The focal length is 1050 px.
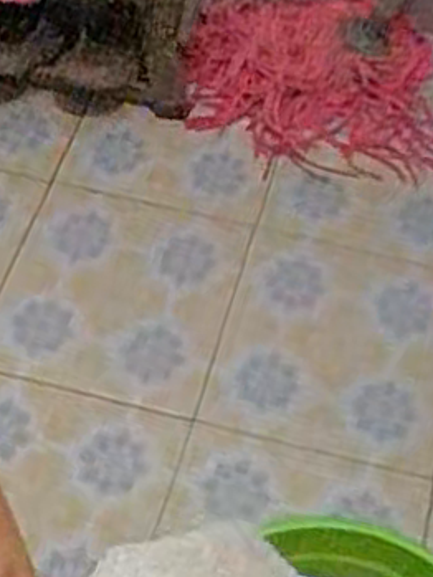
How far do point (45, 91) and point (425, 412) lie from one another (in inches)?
27.94

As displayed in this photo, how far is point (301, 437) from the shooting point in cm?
128.6

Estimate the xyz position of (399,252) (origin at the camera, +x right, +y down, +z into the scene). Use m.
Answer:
(0.248, -0.050, 1.413)

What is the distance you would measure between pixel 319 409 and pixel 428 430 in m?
0.136

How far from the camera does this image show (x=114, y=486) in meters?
0.350

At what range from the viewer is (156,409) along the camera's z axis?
364 mm

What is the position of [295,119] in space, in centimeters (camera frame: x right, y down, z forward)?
(11.4, -24.6, 151.4)

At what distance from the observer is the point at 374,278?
1392 millimetres

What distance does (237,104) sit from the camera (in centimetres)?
153.5

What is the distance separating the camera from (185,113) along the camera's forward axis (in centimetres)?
151.9

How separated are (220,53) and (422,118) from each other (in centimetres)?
31.2

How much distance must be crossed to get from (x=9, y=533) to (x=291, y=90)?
1.247m

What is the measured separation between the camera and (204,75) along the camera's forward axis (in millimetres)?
1553

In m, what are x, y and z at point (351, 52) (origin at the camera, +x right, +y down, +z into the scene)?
(0.195, -0.343, 1.496)

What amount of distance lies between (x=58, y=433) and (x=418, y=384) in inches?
40.08

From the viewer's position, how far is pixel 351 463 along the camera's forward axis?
4.170 ft

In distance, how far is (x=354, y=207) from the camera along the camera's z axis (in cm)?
144.2

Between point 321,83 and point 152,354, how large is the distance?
3.877ft
